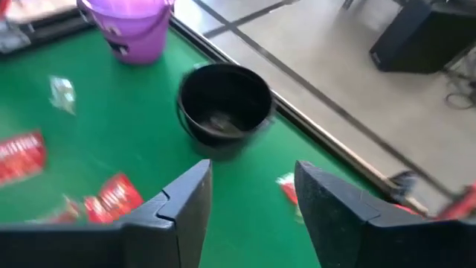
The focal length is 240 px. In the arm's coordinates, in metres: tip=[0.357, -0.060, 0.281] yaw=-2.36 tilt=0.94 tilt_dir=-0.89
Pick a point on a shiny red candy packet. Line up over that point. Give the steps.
Shiny red candy packet: at (22, 149)
Spot straight below the gripper: (217, 252)
Gap right in the image ≈ -0.309 m
Gap up in the image ≈ 0.135 m
Image right, in the arm's axes = (cos(yaw), sin(yaw)) = (cos(-2.36), sin(-2.36)) = (-0.710, -0.704)
Image up, in the arm's axes = (-sin(yaw), cos(yaw)) = (0.704, -0.710)
Move = gap right × image right + gap up × image up = -0.309 × (-0.710, -0.704) + 0.135 × (0.704, -0.710) = (0.314, 0.122) m
New position = tip + move = (0.357, -0.060) + (0.314, 0.122) = (0.671, 0.062) m
Distance to move = √(0.314² + 0.122²) = 0.337 m
Already lined up (within 0.02 m)? 0.337 ≥ 0.02, so no
